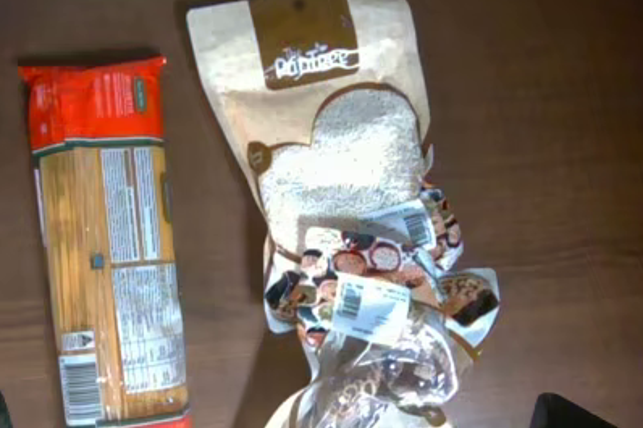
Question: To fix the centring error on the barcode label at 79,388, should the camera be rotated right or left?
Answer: left

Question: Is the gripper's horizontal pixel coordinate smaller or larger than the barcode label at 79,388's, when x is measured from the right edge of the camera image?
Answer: smaller

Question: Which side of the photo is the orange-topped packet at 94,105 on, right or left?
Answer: left

